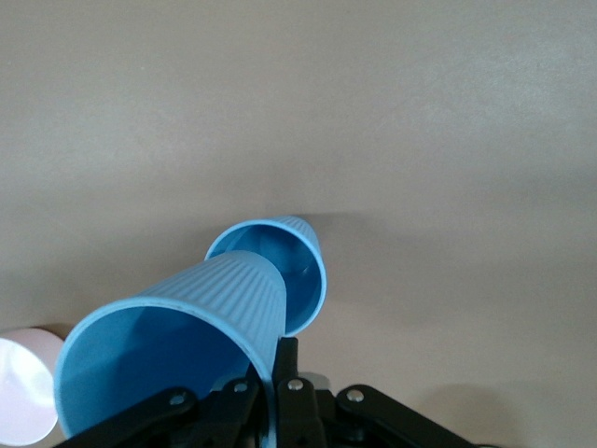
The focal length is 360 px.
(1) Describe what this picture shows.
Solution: A black gripper holds a blue ribbed cup over a plain greyish surface, with another blue cup just beyond it and a pale pinkish-white cup partly in view at the left edge.
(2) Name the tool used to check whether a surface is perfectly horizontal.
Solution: A spirit level
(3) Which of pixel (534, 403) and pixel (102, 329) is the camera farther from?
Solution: pixel (534, 403)
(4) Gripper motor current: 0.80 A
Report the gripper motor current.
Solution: 0.80 A
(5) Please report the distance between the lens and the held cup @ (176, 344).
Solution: 0.192 m
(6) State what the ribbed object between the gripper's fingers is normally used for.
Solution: It looks like a cup, which is normally used for holding drinks.
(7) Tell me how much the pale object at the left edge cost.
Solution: I can't tell its price from a photo.
